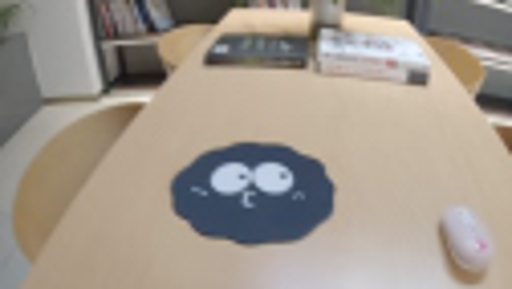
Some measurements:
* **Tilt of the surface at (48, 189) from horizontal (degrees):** 57°
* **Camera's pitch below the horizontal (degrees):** 34°
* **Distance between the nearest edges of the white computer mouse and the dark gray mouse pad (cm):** 14 cm
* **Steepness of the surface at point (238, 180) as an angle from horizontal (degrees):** 1°
